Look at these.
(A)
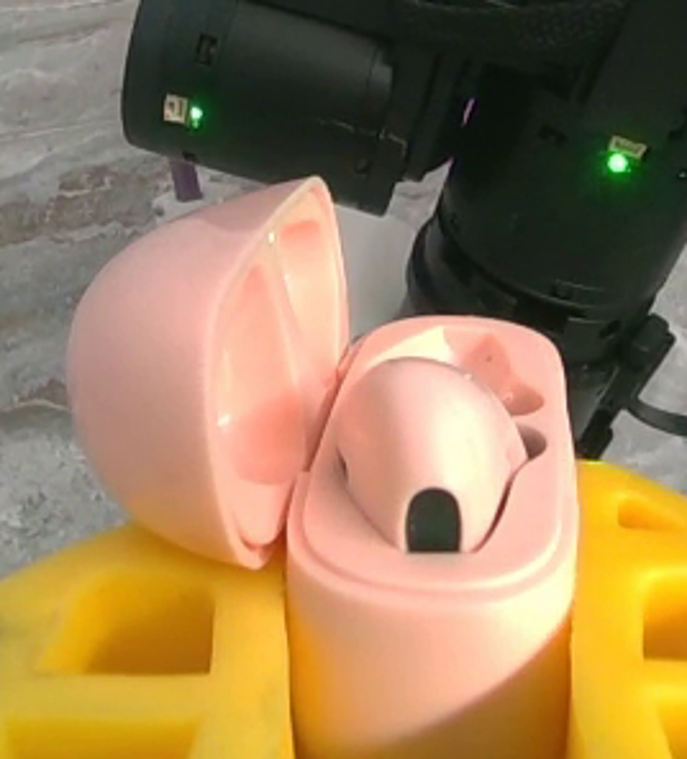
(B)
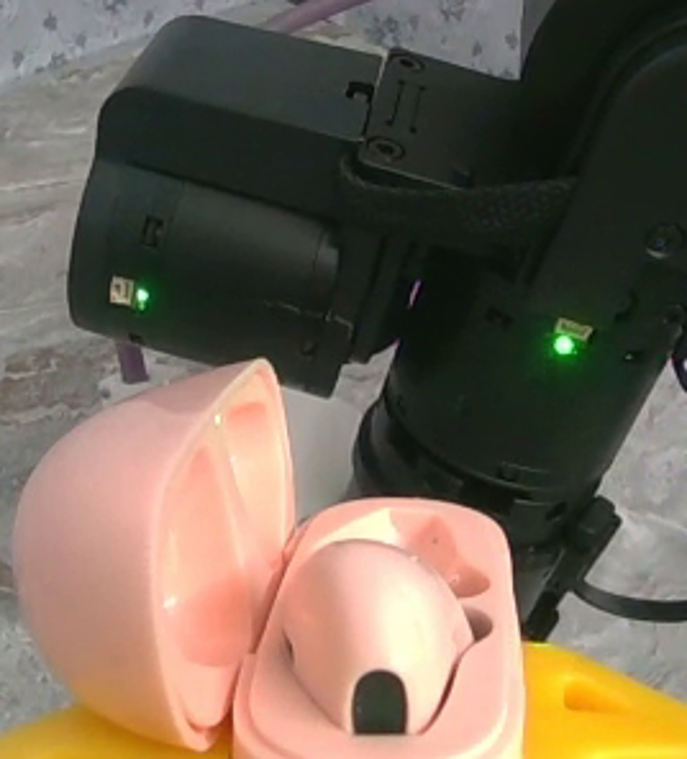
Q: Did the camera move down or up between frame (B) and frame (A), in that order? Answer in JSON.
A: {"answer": "down"}
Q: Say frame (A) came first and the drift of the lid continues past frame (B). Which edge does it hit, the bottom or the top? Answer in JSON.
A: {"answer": "the bottom"}
